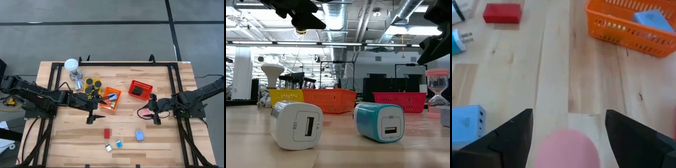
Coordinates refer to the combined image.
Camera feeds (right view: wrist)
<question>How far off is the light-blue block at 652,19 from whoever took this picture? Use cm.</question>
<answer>Estimated at 28.5 cm.</answer>
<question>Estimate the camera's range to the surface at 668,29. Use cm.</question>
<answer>It's about 27.5 cm away.</answer>
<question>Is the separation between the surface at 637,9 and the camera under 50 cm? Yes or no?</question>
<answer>yes</answer>
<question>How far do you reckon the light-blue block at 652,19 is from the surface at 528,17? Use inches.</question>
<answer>roughly 8.2 in</answer>
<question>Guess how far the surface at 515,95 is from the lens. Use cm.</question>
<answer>Somewhere near 24.3 cm.</answer>
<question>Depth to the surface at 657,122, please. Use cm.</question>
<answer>Depth: 23.4 cm.</answer>
